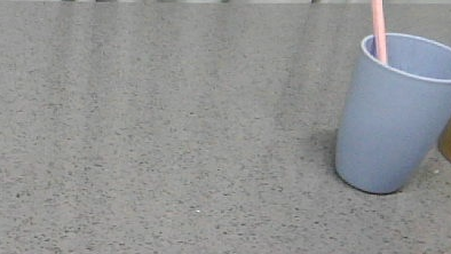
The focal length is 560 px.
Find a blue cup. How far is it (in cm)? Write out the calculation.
Pixel: (400, 103)
Edges: (382, 192), (423, 38)
Size in the image = √((423 - 382)² + (192 - 38)²) = 159 px
Physical size ≈ 11.8 cm
Depth = focal length · physical size / size in the image = 560 · 11.8 / 159 = 41.6 cm
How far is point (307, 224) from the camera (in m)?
0.401
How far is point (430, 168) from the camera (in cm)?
47.9
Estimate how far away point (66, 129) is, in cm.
46.3
